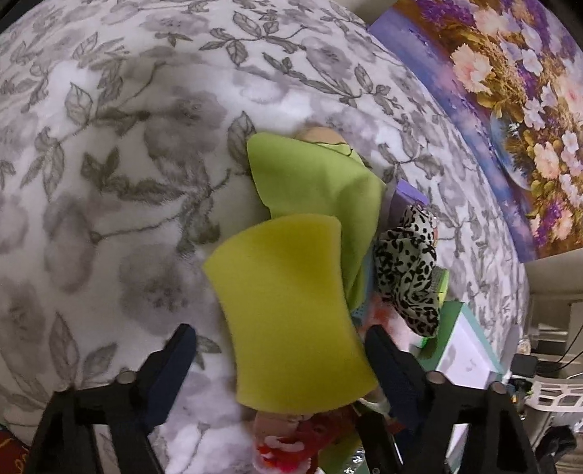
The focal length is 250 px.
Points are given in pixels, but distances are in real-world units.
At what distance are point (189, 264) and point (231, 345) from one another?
2.29 inches

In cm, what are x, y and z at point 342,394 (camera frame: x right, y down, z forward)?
(2.4, 7.1, 9.4)

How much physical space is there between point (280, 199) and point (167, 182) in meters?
0.074

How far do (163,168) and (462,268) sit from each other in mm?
340

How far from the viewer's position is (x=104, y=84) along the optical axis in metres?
0.127

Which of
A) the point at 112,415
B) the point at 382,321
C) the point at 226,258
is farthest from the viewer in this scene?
the point at 382,321

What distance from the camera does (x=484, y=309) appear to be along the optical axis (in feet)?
0.955

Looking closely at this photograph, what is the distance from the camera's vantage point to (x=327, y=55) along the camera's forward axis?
227 millimetres

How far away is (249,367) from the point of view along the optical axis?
4.34 inches

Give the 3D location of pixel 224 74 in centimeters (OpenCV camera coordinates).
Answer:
(-5.1, -13.1, 16.1)

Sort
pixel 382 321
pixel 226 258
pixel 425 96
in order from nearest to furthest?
pixel 226 258, pixel 382 321, pixel 425 96

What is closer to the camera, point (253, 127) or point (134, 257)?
point (134, 257)

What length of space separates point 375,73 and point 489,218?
0.301 metres

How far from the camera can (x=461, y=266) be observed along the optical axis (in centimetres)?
26.4

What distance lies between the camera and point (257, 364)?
4.28 inches

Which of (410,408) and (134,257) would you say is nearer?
(410,408)

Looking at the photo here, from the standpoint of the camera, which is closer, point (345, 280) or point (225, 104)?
point (345, 280)

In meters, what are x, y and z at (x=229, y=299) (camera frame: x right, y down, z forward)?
(-0.031, 0.031, 0.120)

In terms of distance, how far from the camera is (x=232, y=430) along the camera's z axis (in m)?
0.132

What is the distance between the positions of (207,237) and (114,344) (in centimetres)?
9.3

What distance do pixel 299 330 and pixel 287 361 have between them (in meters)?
0.017

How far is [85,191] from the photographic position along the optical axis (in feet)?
0.389

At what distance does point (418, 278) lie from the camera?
123 millimetres
